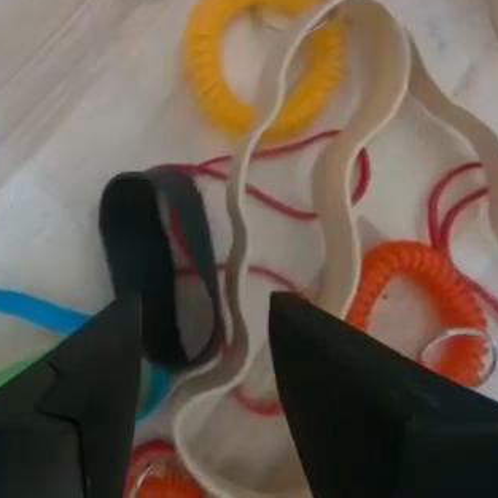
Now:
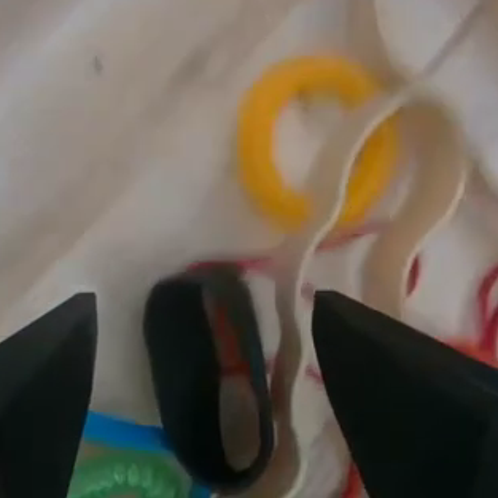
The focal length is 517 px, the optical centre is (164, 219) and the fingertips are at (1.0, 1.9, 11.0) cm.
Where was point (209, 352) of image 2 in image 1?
[164, 251]
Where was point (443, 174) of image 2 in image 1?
[390, 84]
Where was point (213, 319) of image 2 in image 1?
[166, 219]
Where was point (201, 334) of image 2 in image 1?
[156, 234]
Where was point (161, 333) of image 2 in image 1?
[116, 229]
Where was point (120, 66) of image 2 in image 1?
out of view
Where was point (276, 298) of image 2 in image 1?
[226, 199]
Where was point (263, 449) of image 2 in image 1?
[215, 332]
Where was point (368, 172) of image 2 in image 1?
[315, 82]
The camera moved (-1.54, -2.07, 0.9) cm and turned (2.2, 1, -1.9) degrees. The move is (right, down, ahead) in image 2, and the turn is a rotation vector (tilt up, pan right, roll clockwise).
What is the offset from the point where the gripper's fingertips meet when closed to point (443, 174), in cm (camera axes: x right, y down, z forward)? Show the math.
In image 1: (390, 84)
Lens distortion: small
Without the rotation = (390, 84) rotated by (-2.2, -1, 1.9) degrees = (381, 113)
Parallax in x = 381 - 443 = -62 px
Pixels from centre = 381 - 164 = 217 px
Depth = (focal length × move right - pixels from centre × move ahead) / parallax = (517 × (-1.54) - 217 × 0.9) / (-62) = (-796.18 - 195.3) / (-62) = -991.48 / (-62) = 16.0 cm
Right of the camera = (x - centre x) × depth / focal length = (443 - 164) × 16.0 / 517 = 8.6 cm
Down from the camera = (y - centre y) × depth / focal length = (174 - 219) × 16.0 / 517 = -1.4 cm
From the fingertips = (right, down, depth) - fingertips = (8.6, -1.4, 16.0) - (1.0, 1.9, 11.0) = (7.6, -3.3, 5.0) cm
Would closing now pinch that exact spot? no
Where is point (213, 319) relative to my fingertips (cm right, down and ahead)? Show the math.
In image 1: (166, 219)
Lens distortion: small
Without the rotation = (166, 219) rotated by (-2.2, -1, 1.9) degrees = (157, 239)
Parallax in y = 239 - 319 = -80 px
Pixels from centre = 239 - 219 = 20 px
Depth = (focal length × move down - pixels from centre × move ahead) / parallax = (517 × (-2.07) - 20 × 0.9) / (-80) = (-1070.19 - 18) / (-80) = -1088.19 / (-80) = 13.6 cm
Right of the camera = (x - centre x) × depth / focal length = (213 - 164) × 13.6 / 517 = 1.3 cm
Down from the camera = (y - centre y) × depth / focal length = (319 - 219) × 13.6 / 517 = 2.6 cm
From the fingertips = (right, down, depth) - fingertips = (1.3, 2.6, 13.6) - (1.0, 1.9, 11.0) = (0.3, 0.7, 2.6) cm
Would closing now pinch that exact spot? no
